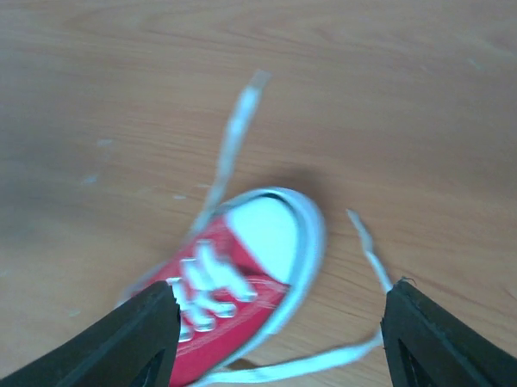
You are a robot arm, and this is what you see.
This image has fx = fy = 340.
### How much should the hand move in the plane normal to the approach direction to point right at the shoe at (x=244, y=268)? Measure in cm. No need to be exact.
The gripper should go 2 cm left and 8 cm down.

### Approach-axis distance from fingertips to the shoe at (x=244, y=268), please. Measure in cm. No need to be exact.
11 cm in the pointing direction.

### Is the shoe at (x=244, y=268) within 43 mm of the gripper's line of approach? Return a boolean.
False

